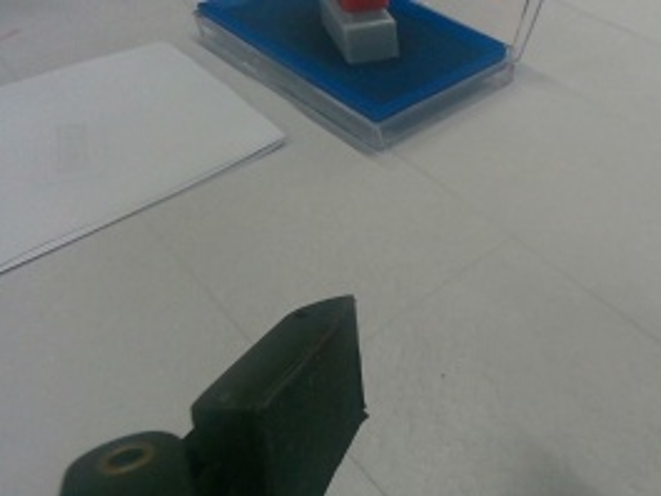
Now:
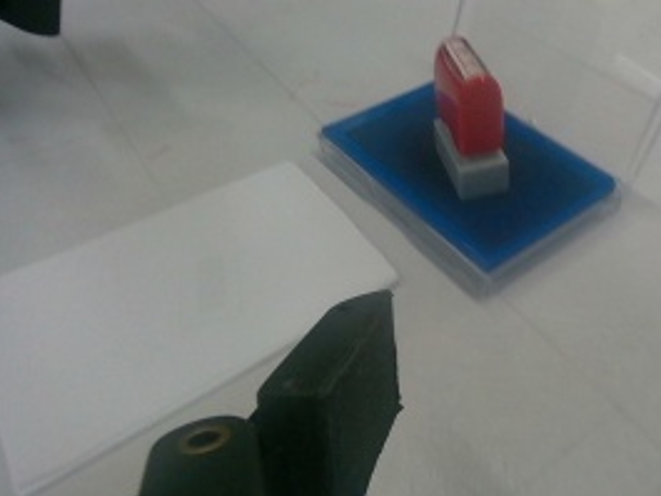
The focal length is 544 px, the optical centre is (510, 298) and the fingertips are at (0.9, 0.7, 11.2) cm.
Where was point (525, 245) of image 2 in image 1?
[415, 98]
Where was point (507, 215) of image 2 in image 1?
[397, 74]
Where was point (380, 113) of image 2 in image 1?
out of view
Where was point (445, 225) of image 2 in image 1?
[332, 85]
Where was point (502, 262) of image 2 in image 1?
[393, 114]
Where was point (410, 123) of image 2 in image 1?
[296, 5]
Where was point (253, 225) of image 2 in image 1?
[122, 96]
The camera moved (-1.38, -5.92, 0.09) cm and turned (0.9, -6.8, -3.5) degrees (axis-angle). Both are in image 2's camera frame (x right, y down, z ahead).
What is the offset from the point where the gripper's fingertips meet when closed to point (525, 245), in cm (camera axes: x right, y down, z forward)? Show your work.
Same point in image 1: (415, 98)
Lens distortion: small
Corrected for the turn = (415, 98) rotated by (-0.9, 6.8, 3.5) degrees = (493, 107)
Parallax in y = 107 - 245 = -138 px
Pixels from centre = 107 - 298 = -191 px
Depth = (focal length × move down - pixels from centre × move ahead) / parallax = (544 × (-5.92) - (-191) × 0.09) / (-138) = (-3220.48 - (-17.19)) / (-138) = -3203.29 / (-138) = 23.2 cm
Right of the camera = (x - centre x) × depth / focal length = (525 - 510) × 23.2 / 544 = 0.6 cm
Down from the camera = (y - centre y) × depth / focal length = (245 - 298) × 23.2 / 544 = -2.3 cm
Offset = (right, down, depth) - fingertips = (0.6, -2.3, 23.2) - (0.9, 0.7, 11.2) = (-0.3, -3.0, 12.0) cm
Between the fingers? no
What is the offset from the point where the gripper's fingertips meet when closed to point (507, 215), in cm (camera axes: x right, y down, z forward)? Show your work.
Same point in image 1: (397, 74)
Lens distortion: small
Corrected for the turn = (397, 74) rotated by (-0.9, 6.8, 3.5) degrees = (477, 83)
Parallax in y = 83 - 215 = -132 px
Pixels from centre = 83 - 298 = -215 px
Depth = (focal length × move down - pixels from centre × move ahead) / parallax = (544 × (-5.92) - (-215) × 0.09) / (-132) = (-3220.48 - (-19.35)) / (-132) = -3201.13 / (-132) = 24.3 cm
Right of the camera = (x - centre x) × depth / focal length = (507 - 510) × 24.3 / 544 = -0.1 cm
Down from the camera = (y - centre y) × depth / focal length = (215 - 298) × 24.3 / 544 = -3.7 cm
Offset = (right, down, depth) - fingertips = (-0.1, -3.7, 24.3) - (0.9, 0.7, 11.2) = (-1.0, -4.4, 13.1) cm
Between the fingers? no
